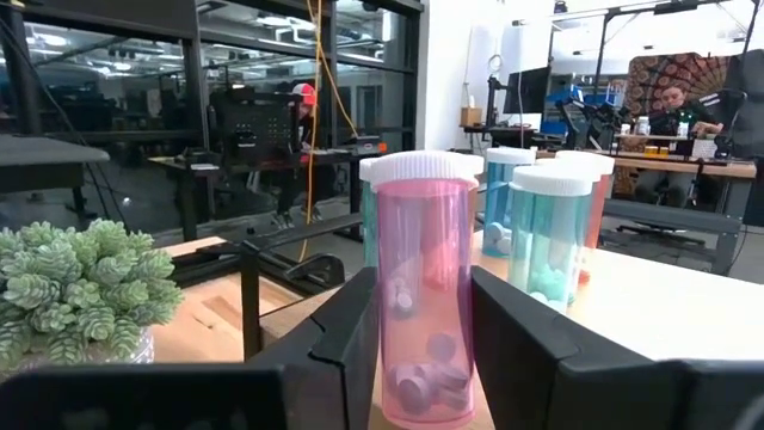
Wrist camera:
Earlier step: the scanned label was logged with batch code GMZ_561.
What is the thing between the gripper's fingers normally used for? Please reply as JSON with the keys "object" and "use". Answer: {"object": "pill bottle", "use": "storing pills or tablets"}
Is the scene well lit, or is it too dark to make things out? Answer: It is well lit overall, though the area behind the windows on the left is darker.
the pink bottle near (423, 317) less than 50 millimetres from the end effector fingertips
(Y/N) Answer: Y
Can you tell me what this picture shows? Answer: A black gripper holds a translucent pink pill bottle with a white cap above a light tabletop, with more colored bottles, a leafy plant and a workshop-like room with people behind it.
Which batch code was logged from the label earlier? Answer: The batch code logged was GMZ_561.
